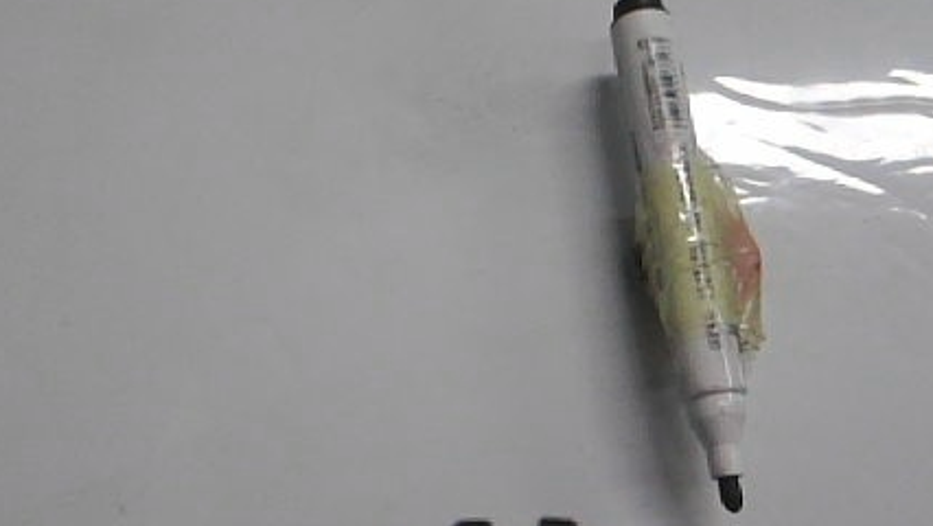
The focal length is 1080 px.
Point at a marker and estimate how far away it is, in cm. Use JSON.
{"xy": [699, 253], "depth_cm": 24.8}
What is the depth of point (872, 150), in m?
0.281
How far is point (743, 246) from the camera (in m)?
0.252
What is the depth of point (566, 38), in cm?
29.5
